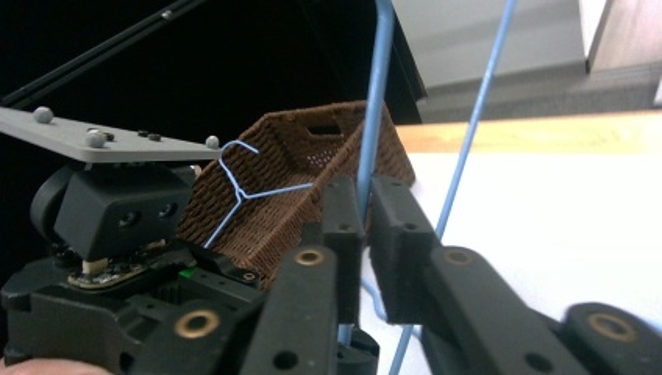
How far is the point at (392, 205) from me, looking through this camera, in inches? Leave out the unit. 3.3
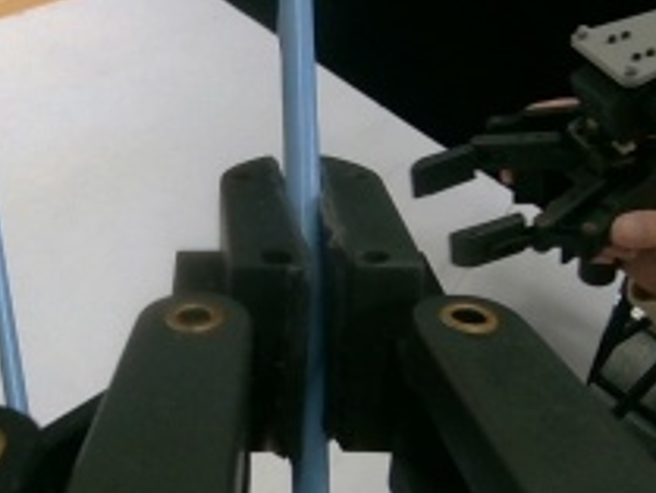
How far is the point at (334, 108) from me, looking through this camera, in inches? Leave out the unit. 23.3
